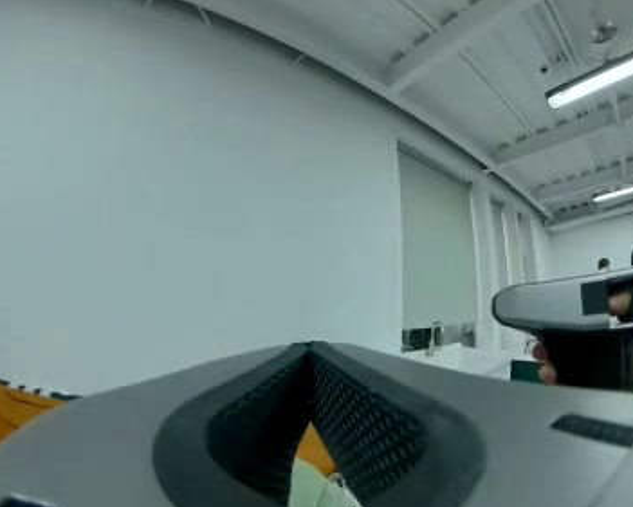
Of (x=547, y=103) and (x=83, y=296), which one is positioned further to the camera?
(x=547, y=103)

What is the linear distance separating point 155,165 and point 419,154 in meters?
2.306

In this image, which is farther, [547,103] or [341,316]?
[547,103]

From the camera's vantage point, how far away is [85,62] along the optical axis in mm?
882

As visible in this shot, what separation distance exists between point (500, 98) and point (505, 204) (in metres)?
2.030

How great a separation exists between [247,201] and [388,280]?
3.420 ft

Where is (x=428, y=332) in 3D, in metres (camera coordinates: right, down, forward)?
(0.958, 0.700, 2.273)

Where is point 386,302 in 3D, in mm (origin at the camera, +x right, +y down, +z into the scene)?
(453, 320, 1752)

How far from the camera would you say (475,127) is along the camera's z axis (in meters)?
2.419

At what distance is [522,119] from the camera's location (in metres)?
2.203

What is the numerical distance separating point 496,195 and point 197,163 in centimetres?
369.6

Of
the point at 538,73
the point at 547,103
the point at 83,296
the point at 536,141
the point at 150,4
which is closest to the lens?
the point at 83,296

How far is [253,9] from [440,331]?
246.9 cm

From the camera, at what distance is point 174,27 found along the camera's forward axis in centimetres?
114.1

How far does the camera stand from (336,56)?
5.028 feet

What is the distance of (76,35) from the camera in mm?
838

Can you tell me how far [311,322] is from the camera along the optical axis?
1.433m

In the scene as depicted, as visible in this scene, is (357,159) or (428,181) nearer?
(357,159)

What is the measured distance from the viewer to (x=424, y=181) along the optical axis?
2498 mm

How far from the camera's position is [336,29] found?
147.3 cm

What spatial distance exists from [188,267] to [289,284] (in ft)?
1.651

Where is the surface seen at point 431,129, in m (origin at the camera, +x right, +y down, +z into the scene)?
(1.177, -1.219, 2.436)

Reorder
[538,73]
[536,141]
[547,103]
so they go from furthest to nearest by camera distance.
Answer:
[536,141] → [547,103] → [538,73]
